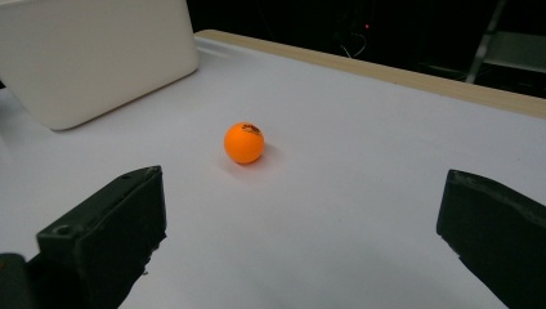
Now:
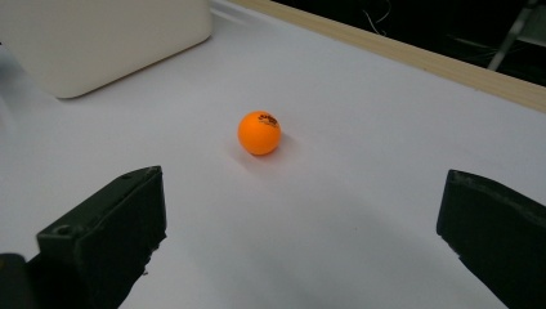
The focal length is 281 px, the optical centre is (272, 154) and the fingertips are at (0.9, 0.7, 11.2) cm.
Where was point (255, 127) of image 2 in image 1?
[239, 135]
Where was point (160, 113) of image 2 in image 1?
[150, 136]
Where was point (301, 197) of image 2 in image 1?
[287, 198]
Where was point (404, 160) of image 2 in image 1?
[384, 160]
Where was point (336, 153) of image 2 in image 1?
[318, 158]
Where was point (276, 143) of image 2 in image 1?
[260, 151]
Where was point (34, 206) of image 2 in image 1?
[28, 225]
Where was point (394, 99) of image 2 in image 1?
[370, 109]
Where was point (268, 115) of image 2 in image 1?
[251, 125]
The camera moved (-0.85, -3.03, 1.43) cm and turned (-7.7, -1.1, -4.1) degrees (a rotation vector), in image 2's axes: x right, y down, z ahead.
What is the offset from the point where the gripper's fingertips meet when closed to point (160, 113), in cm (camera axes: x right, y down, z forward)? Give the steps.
In image 1: (150, 136)
Lens distortion: small
Without the rotation = (150, 136) rotated by (7.7, 1.1, 4.1) degrees = (157, 89)
Parallax in y = 89 - 113 = -24 px
Pixels from centre = 89 - 154 = -65 px
Depth = (focal length * move down - pixels from centre * move ahead) / parallax = (281 * (-3.03) - (-65) * 1.43) / (-24) = (-851.43 - (-92.95)) / (-24) = -758.48 / (-24) = 31.6 cm
Right of the camera = (x - centre x) * depth / focal length = (160 - 272) * 31.6 / 281 = -12.6 cm
Down from the camera = (y - centre y) * depth / focal length = (113 - 154) * 31.6 / 281 = -4.6 cm
Offset = (right, down, depth) - fingertips = (-12.6, -4.6, 31.6) - (0.9, 0.7, 11.2) = (-13.5, -5.3, 20.4) cm
If I closed now, would that point be between the fingertips? no
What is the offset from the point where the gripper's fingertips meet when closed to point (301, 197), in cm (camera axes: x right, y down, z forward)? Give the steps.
In image 1: (287, 198)
Lens distortion: small
Without the rotation = (287, 198) rotated by (7.7, 1.1, 4.1) degrees = (290, 161)
Parallax in y = 161 - 197 = -36 px
Pixels from centre = 161 - 154 = 7 px
Depth = (focal length * move down - pixels from centre * move ahead) / parallax = (281 * (-3.03) - 7 * 1.43) / (-36) = (-851.43 - 10.01) / (-36) = -861.44 / (-36) = 23.9 cm
Right of the camera = (x - centre x) * depth / focal length = (301 - 272) * 23.9 / 281 = 2.5 cm
Down from the camera = (y - centre y) * depth / focal length = (197 - 154) * 23.9 / 281 = 3.7 cm
Offset = (right, down, depth) - fingertips = (2.5, 3.7, 23.9) - (0.9, 0.7, 11.2) = (1.6, 3.0, 12.7) cm
If I closed now, would that point be between the fingertips? no
